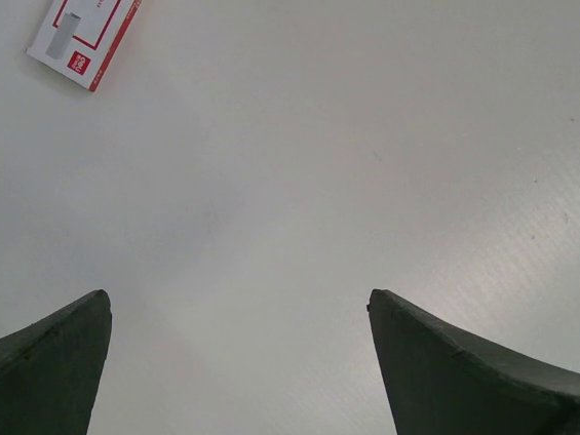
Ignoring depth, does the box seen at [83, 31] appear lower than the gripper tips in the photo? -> No.
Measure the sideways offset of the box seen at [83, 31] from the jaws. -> 8.6 cm to the left, more or less.
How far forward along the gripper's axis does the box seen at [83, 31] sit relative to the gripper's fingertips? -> The box seen at [83, 31]: 16.3 cm.
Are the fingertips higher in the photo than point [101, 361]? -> Yes.
